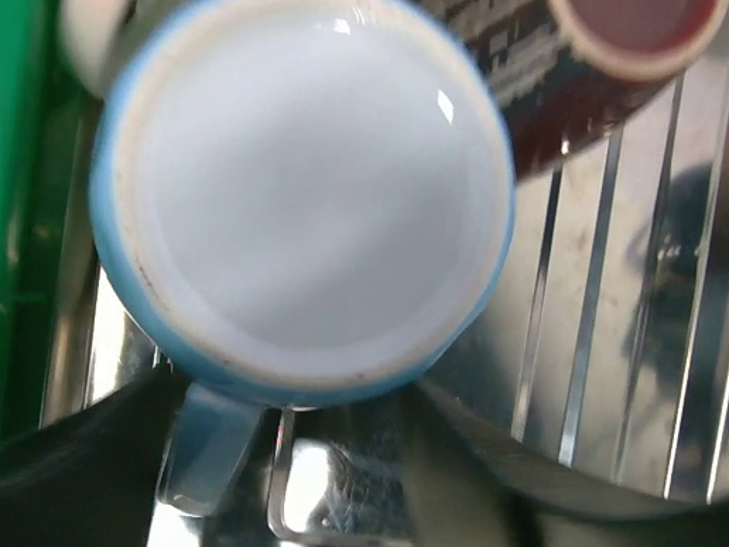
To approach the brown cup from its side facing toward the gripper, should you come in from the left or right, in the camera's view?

Left

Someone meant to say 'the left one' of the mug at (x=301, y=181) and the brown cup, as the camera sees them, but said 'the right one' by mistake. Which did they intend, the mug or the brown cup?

The mug

